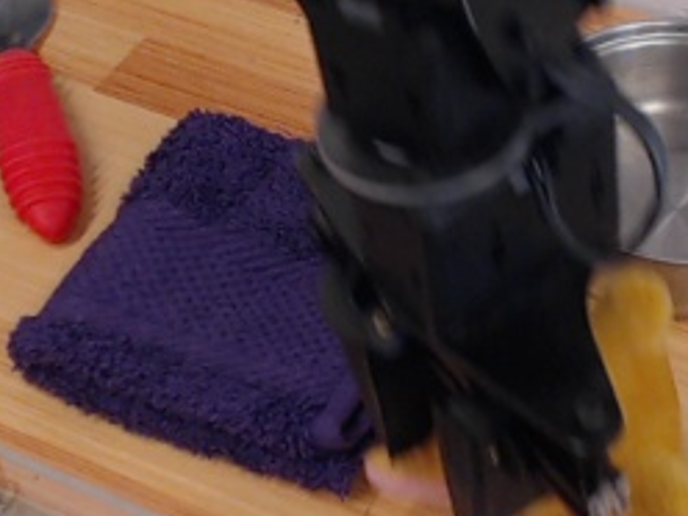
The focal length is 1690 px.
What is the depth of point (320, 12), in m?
0.279
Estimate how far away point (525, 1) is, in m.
0.273
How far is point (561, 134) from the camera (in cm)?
30.8
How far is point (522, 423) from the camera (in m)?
0.332
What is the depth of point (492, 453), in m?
0.332
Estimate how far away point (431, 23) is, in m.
0.269
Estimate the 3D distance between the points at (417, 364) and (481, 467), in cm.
4.9
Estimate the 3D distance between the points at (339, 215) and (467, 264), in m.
0.045
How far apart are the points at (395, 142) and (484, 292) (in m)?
0.044
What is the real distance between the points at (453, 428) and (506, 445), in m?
0.011
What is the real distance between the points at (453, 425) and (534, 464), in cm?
1.8
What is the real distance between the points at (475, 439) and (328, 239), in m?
0.068
